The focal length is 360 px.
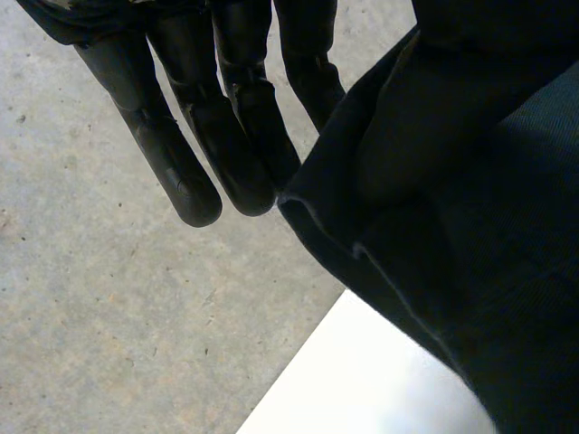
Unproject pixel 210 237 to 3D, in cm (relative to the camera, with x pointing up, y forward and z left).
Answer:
(-2.4, 49.6, 11.2)

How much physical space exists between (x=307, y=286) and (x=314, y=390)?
0.17 meters

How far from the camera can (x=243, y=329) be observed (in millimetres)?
488

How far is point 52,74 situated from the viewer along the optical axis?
0.48 m

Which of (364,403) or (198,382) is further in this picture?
(198,382)

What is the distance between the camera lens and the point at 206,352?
47.5 centimetres

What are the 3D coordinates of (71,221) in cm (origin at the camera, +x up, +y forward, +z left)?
(-0.1, 46.4, 28.8)

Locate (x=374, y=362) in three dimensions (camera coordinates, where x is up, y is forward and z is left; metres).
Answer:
(-0.124, 0.307, -0.073)

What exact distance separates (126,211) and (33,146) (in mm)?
146

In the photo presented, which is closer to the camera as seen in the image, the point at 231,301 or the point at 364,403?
the point at 364,403

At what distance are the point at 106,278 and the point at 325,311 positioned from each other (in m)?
0.30

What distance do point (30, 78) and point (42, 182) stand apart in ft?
0.48

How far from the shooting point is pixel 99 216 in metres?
0.47

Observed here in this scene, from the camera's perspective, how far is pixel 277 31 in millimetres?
557

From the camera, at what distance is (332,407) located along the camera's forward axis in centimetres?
31.1

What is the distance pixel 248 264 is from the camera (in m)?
0.50

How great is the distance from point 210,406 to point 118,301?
0.605ft

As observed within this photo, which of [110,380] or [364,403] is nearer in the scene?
[364,403]

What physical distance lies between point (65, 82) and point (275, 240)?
14.29 inches

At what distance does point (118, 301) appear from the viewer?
46.2cm

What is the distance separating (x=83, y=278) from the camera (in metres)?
0.46
